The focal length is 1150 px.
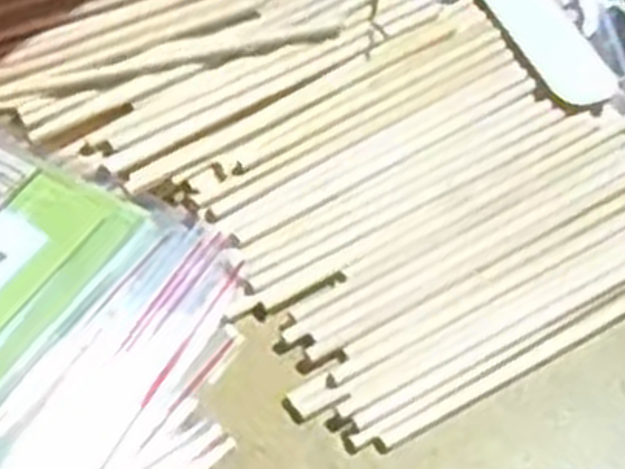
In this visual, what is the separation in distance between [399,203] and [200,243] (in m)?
0.075

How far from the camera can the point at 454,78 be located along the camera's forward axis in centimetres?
44.9

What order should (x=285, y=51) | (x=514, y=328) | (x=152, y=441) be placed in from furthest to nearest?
1. (x=285, y=51)
2. (x=514, y=328)
3. (x=152, y=441)

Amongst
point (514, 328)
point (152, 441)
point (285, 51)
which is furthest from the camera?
point (285, 51)

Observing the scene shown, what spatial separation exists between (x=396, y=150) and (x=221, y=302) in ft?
0.301

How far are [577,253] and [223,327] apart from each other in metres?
0.128

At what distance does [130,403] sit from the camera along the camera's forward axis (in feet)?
1.175

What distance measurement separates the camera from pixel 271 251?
40.1 cm

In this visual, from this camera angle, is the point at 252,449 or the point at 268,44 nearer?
the point at 252,449

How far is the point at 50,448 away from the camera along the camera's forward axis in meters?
0.341

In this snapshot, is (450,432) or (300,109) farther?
(300,109)

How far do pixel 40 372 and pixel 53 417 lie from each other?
1.5 centimetres

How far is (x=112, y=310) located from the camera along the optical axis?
14.38 inches

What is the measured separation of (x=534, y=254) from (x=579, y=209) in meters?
0.026

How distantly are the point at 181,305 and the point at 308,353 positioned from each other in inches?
1.76

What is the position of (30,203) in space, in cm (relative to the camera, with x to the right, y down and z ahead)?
(-9.7, -1.1, 39.0)

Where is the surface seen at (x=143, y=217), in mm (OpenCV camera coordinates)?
(-58, -6, 389)

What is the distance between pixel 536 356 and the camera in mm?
390

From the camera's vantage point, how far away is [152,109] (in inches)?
16.81

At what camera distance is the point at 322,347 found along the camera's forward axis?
1.255 feet

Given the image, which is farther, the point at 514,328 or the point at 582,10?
the point at 582,10

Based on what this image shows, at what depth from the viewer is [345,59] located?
44.5 centimetres

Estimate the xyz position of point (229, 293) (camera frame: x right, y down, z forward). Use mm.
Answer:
(-28, 20, 389)
